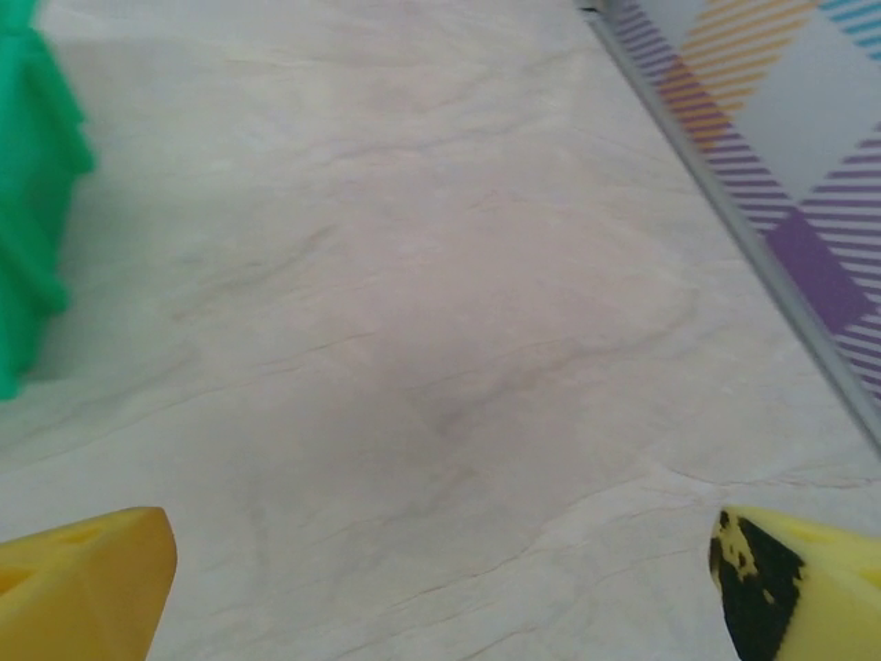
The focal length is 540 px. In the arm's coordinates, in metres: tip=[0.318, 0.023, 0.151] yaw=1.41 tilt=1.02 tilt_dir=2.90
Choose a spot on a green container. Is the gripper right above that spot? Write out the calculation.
Green container: pixel (47, 154)
Going straight down, the gripper lands at: (398, 609)
Error right in the picture ≈ -0.174 m
Error up in the picture ≈ 0.188 m
Picture right, in the arm's axes = (cos(yaw), sin(yaw)) = (cos(1.41), sin(1.41)) = (0.160, 0.987)
Picture up, in the arm's axes = (-sin(yaw), cos(yaw)) = (-0.987, 0.160)
Move = error right × picture right + error up × picture up = -0.174 × (0.160, 0.987) + 0.188 × (-0.987, 0.160) = (-0.213, -0.142) m
Target = tip + move = (0.318, 0.023) + (-0.213, -0.142) = (0.105, -0.119) m
Distance to move = √((-0.213)² + (-0.142)²) = 0.256 m
Lined up (within 0.02 m)? 0.256 ≥ 0.02, so no
